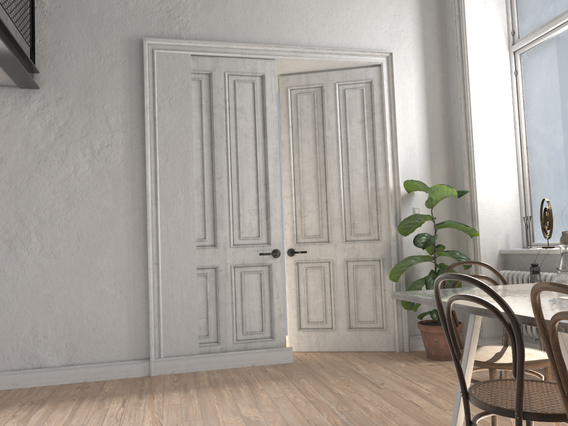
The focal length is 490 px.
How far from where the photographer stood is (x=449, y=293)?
2424 mm

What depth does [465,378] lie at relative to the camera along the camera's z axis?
223 centimetres

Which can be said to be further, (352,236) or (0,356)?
(352,236)

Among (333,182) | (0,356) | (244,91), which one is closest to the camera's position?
(0,356)

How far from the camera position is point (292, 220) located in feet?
16.3

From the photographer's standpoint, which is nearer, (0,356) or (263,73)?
(0,356)

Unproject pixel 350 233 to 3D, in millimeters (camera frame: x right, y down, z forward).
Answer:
(656, 164, 4871)

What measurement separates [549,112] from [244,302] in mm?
3208

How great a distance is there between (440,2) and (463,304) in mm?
4144

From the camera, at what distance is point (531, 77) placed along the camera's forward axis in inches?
180

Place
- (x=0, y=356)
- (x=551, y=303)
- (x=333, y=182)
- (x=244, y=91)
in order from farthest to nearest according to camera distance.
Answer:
(x=333, y=182) > (x=244, y=91) > (x=0, y=356) > (x=551, y=303)

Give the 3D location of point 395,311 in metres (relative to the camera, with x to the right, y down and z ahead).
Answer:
(1.07, 0.90, 4.72)

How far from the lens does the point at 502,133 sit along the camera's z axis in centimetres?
471

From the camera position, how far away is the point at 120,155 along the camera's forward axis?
13.9 ft

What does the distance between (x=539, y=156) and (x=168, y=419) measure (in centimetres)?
384

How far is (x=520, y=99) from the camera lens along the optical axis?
4.71m

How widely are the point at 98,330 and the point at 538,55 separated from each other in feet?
15.0

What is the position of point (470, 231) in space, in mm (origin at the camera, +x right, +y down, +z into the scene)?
(1679, 129, 4437)

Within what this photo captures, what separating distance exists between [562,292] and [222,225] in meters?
3.45

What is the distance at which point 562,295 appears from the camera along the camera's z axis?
1997mm

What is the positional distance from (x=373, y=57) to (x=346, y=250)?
1.92 meters

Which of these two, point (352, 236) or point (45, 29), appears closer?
point (45, 29)

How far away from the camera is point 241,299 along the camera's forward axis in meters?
4.44
